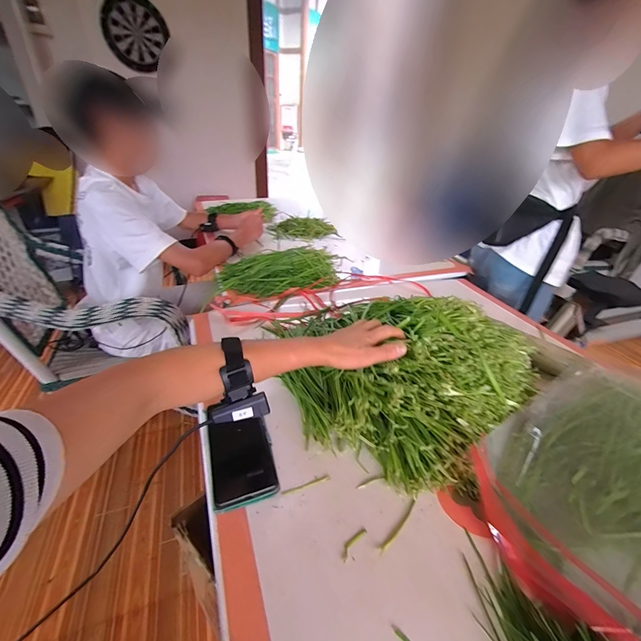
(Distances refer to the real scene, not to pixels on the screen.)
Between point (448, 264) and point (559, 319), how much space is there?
2.344 feet

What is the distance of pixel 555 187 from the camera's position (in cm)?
87.5

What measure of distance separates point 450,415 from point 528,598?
0.605 ft

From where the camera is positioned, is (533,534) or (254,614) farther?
(533,534)

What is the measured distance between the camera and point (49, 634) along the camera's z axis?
780mm

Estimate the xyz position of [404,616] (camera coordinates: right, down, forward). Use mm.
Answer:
(79, 278, 305)

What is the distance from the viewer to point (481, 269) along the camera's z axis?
1072mm

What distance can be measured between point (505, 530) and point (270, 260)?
73.0 centimetres

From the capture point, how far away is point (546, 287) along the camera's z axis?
0.942 m

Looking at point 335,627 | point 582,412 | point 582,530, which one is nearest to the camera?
point 335,627

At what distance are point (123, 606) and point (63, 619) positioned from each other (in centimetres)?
13.3

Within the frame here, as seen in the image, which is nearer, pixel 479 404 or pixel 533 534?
pixel 533 534

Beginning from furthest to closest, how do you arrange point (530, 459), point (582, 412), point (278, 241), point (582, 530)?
1. point (278, 241)
2. point (582, 412)
3. point (530, 459)
4. point (582, 530)

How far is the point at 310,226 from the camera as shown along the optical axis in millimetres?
1298

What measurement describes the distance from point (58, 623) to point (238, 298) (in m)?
0.911

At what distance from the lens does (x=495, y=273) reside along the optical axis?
1013 mm

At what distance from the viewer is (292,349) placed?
0.417 m

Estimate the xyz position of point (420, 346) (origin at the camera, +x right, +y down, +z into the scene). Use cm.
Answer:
(13.5, 3.5, 43.9)

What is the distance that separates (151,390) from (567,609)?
44.0 centimetres

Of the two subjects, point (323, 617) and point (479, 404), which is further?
point (479, 404)

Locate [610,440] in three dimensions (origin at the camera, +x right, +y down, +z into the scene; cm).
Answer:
(37.1, 15.3, 41.4)

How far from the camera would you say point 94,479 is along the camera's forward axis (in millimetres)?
1050

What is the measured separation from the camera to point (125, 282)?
3.253 ft
